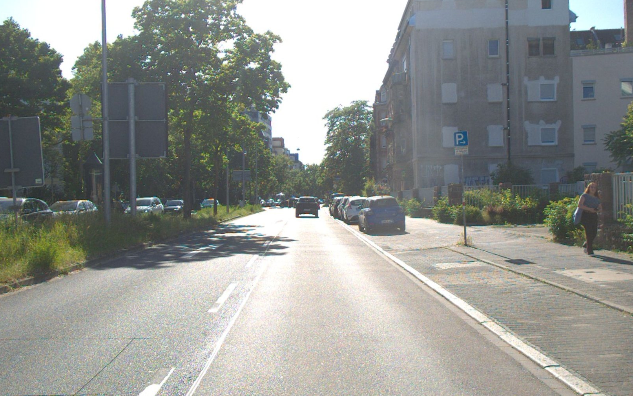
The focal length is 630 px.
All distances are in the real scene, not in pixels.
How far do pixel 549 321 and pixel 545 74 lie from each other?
51.2 metres

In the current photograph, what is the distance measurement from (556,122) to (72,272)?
1938 inches

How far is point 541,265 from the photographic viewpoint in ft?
42.1

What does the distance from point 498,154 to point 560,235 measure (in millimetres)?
37734

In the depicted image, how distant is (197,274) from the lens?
12517mm

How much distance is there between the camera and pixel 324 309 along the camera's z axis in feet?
28.8

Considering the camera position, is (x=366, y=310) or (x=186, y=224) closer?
(x=366, y=310)

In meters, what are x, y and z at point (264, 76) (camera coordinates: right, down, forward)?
(-2.40, -5.36, 29.30)

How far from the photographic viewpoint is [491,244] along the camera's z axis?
1785cm

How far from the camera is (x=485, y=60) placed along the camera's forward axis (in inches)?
2162

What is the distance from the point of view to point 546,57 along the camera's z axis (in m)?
54.7

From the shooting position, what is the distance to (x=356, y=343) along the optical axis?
6.84m

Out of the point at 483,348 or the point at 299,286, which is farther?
the point at 299,286

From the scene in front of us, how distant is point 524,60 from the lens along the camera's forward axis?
54.8m

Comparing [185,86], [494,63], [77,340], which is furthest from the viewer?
[494,63]

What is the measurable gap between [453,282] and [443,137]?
146 feet

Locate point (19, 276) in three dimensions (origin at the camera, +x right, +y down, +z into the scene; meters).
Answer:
(-5.05, 1.27, 10.84)

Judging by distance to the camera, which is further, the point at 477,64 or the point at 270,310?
the point at 477,64

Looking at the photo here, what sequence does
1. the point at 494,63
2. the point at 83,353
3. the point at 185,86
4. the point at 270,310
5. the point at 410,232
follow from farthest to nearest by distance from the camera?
the point at 494,63
the point at 185,86
the point at 410,232
the point at 270,310
the point at 83,353

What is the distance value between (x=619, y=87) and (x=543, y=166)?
901cm

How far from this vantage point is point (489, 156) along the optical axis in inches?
2157

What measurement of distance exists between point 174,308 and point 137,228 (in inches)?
455

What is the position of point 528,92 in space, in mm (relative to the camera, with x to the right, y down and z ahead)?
(18337, -8695, 54756)
